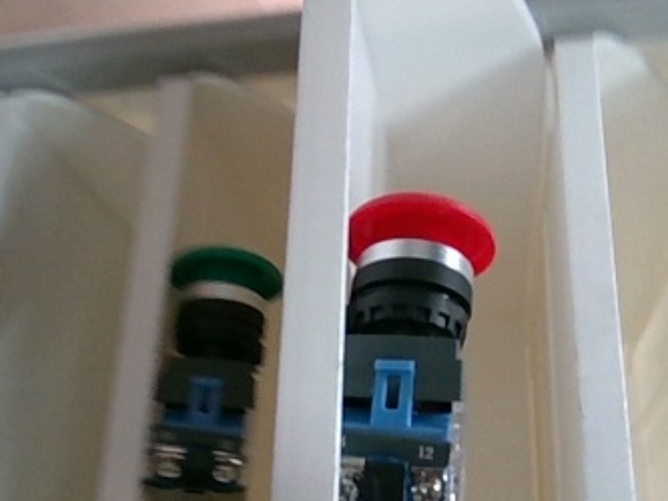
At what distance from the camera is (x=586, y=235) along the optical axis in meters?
0.216

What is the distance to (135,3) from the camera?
17.14 inches

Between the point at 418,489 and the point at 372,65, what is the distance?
0.141 metres

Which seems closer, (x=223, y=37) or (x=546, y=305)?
(x=546, y=305)

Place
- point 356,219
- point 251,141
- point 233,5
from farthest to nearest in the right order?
point 233,5 > point 251,141 > point 356,219

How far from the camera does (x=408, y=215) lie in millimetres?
200

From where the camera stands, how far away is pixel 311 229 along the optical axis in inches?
6.29

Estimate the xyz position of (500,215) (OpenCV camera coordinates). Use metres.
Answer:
(0.064, -0.013, 0.298)

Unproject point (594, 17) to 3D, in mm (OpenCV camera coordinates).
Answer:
(81, -72, 243)

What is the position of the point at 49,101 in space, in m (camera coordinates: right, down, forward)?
(-0.103, -0.054, 0.289)

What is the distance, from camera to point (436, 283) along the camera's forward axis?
0.191 meters

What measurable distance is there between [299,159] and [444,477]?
0.251ft

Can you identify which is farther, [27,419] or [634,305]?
[634,305]

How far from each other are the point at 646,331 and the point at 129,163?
26.0 cm

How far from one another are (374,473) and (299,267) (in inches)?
1.96

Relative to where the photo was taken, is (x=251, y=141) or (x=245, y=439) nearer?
(x=245, y=439)

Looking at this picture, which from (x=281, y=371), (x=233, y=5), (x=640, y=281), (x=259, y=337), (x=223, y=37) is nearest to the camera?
(x=281, y=371)

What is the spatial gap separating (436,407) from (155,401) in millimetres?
92

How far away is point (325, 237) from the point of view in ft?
0.520

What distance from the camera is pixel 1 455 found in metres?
0.270

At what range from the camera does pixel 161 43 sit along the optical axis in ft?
0.894

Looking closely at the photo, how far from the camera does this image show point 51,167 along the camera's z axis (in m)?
0.309

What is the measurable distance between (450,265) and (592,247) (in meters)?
0.048
